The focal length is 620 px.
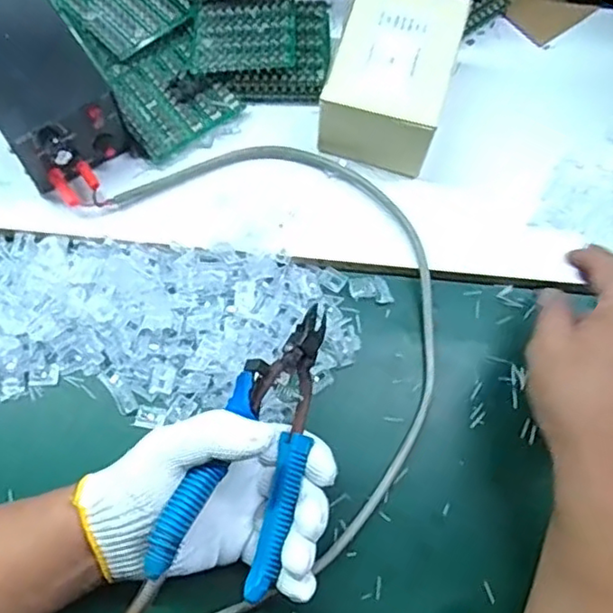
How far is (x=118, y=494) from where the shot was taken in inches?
13.63

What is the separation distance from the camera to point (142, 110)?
0.506m

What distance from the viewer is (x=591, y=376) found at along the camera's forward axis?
361 millimetres

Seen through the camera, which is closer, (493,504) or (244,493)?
(244,493)

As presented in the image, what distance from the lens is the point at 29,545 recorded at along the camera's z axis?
0.343 meters

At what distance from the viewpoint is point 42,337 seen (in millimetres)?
443

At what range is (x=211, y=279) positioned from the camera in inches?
18.64

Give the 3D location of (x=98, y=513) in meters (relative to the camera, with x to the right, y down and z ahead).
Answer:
(-0.118, 0.118, 0.347)

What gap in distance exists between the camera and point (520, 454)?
1.474ft

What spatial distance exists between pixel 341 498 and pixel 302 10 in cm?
39.3

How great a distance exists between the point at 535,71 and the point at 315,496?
0.414m

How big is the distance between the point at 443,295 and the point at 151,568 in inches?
11.48

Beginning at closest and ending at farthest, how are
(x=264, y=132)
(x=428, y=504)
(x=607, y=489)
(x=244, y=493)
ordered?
1. (x=607, y=489)
2. (x=244, y=493)
3. (x=428, y=504)
4. (x=264, y=132)

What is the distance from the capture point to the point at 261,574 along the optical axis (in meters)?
0.368

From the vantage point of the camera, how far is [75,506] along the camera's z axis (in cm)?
35.2

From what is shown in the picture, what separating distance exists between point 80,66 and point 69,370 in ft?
0.701

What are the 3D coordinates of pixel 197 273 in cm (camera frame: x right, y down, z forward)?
(-8.3, -2.5, 47.3)

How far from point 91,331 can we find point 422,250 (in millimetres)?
253

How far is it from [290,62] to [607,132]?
267mm

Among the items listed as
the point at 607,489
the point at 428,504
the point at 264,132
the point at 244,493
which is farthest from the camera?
the point at 264,132

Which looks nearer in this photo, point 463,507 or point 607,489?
point 607,489

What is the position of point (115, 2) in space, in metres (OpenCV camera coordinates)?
(-0.159, -0.252, 0.531)

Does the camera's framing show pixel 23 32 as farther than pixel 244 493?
Yes
